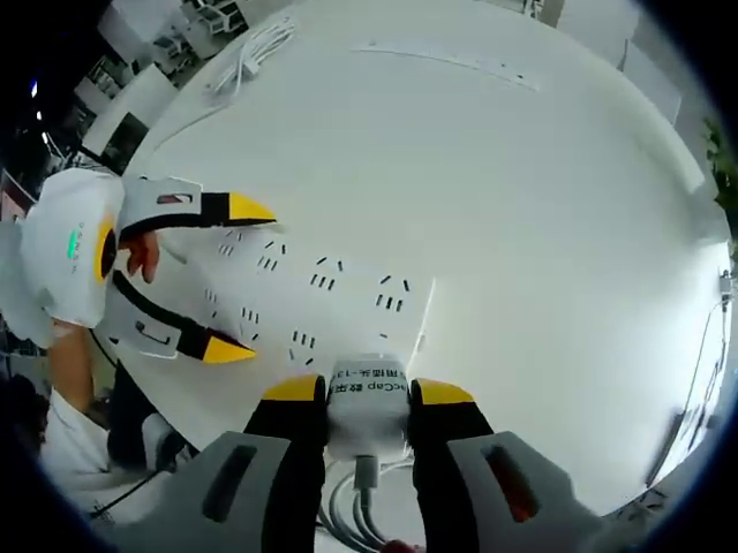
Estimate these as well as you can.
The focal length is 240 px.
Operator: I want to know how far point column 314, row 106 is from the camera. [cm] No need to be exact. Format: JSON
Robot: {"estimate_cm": 23}
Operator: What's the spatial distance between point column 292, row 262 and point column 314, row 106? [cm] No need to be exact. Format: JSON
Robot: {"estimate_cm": 20}
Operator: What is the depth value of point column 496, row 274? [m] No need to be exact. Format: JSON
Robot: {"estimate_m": 0.17}
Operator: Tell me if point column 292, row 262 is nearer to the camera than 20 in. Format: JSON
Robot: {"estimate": true}
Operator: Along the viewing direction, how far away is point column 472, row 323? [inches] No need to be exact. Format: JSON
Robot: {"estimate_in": 7}
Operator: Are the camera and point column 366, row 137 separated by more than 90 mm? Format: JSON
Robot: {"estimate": true}
